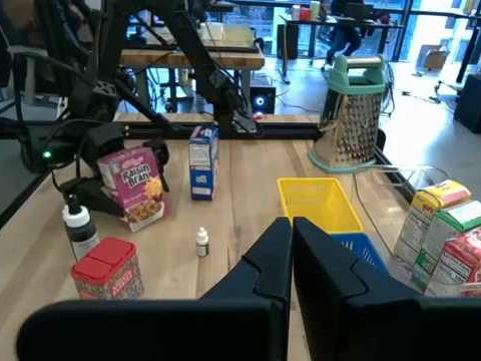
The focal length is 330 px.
To place the pink carton at (x=129, y=165) at the blue box at (x=204, y=136), the robot would have to move it horizontally to the right in the image.
In this photo, the way the yellow tray at (x=314, y=197) must go, left or right, to reach the pink carton at (x=129, y=165) is left.
If the robot picked up the yellow tray at (x=314, y=197), it would carry it to the red Smoked Paprika tin at (x=106, y=276) by moving it to the left in the frame.
the red Smoked Paprika tin at (x=106, y=276) is the destination; in depth from the camera, the yellow tray at (x=314, y=197) goes closer
the blue box at (x=204, y=136) is the destination; in depth from the camera, the red Smoked Paprika tin at (x=106, y=276) goes farther
Along the image's vertical axis, the blue box at (x=204, y=136) is displaced from the red Smoked Paprika tin at (x=106, y=276) in this direction: up.
The vertical direction in the picture that takes the yellow tray at (x=314, y=197) to the blue box at (x=204, y=136) is up.
